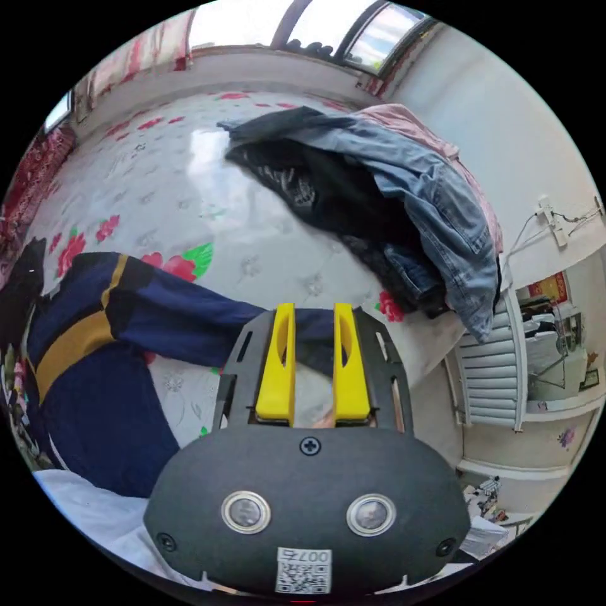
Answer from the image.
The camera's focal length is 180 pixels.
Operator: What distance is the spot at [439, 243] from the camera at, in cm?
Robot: 22.2 centimeters
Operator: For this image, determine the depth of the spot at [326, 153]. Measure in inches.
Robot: 12.9 inches
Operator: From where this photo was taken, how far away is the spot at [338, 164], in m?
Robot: 0.322 meters
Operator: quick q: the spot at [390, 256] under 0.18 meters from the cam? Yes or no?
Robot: No
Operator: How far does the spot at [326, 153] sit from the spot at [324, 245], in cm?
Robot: 24.0 centimeters
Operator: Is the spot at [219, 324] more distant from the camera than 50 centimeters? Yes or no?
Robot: No
